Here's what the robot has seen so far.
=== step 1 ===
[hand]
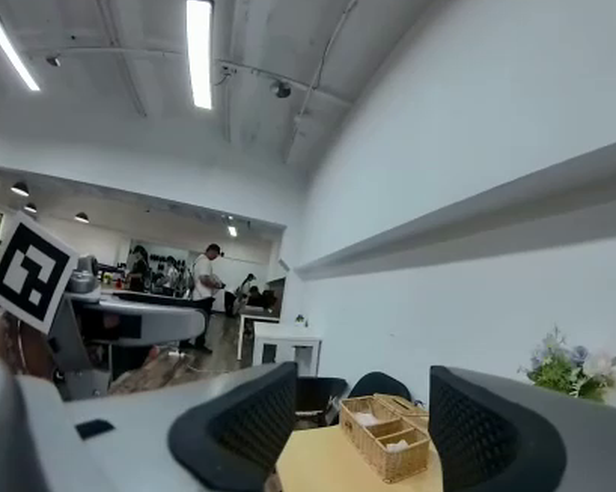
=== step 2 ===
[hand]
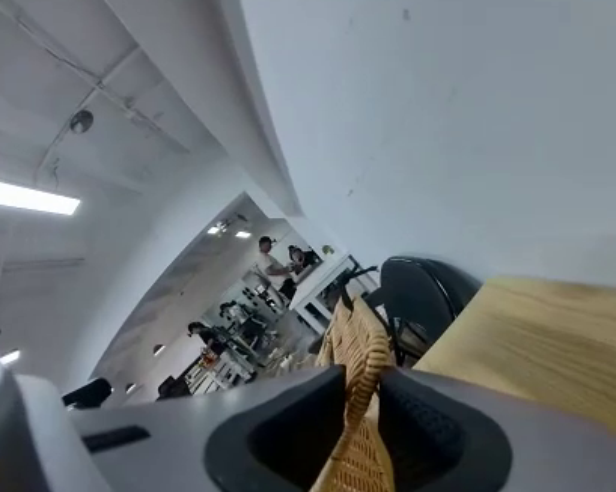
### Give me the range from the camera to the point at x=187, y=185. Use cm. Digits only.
297.0

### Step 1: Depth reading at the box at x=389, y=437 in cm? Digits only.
41.5

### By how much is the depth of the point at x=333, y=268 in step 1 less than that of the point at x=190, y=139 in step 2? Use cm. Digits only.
73.1

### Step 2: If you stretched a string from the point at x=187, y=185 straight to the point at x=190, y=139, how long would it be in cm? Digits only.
60.1

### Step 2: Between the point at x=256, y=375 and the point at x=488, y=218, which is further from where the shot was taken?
point at x=256, y=375

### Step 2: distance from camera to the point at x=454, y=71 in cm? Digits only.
12.2

